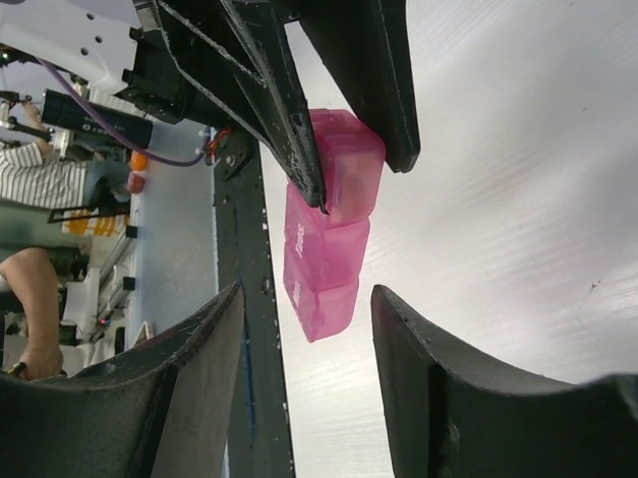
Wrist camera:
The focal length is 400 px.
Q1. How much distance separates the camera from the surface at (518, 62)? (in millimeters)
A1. The depth is 230 mm.

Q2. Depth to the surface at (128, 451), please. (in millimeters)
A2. Somewhere near 60 mm.

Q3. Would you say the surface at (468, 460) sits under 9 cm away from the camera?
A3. Yes.

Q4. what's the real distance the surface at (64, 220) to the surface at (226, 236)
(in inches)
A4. It's about 120.3 in.

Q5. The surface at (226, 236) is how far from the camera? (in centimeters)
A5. Close to 50.4 cm.

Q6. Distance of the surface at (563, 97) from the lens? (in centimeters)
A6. Around 20.8 cm.

